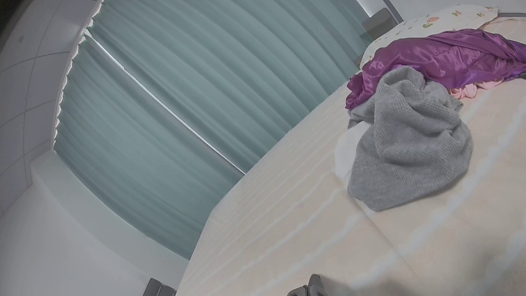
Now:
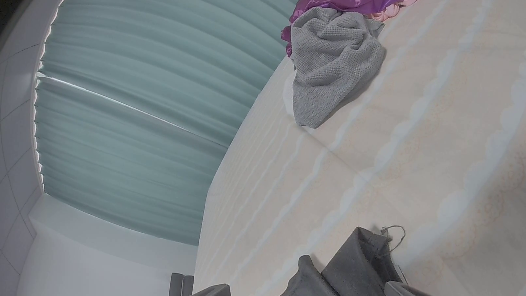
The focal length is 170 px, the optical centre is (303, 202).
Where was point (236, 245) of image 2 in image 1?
out of view
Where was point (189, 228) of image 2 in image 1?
[184, 237]
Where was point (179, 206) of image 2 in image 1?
[178, 214]
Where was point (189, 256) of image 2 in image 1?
[175, 267]
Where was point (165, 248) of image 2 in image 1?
[151, 250]
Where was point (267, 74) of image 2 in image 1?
[302, 112]
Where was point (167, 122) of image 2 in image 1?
[192, 129]
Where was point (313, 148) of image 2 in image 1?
[375, 242]
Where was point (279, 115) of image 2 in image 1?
[319, 168]
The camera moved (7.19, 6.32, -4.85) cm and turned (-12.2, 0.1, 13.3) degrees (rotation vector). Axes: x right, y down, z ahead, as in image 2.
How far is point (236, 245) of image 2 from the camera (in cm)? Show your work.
Same point in image 1: out of view, so can't triangulate
Depth ~ 37.2 cm
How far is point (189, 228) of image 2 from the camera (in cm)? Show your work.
Same point in image 1: (184, 237)
Lens distortion: too large to triangulate
Depth ~ 211.3 cm
